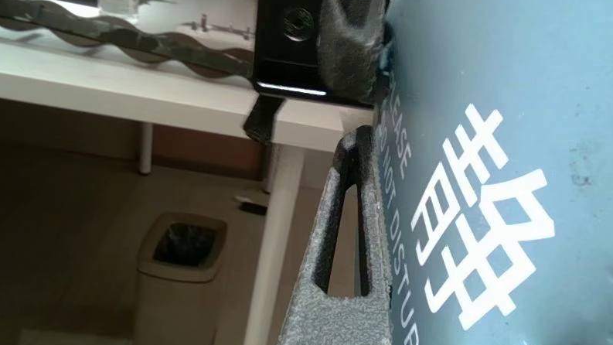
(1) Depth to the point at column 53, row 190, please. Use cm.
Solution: About 174 cm.
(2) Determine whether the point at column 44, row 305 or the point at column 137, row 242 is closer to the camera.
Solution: The point at column 44, row 305.
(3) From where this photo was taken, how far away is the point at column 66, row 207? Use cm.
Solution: About 167 cm.
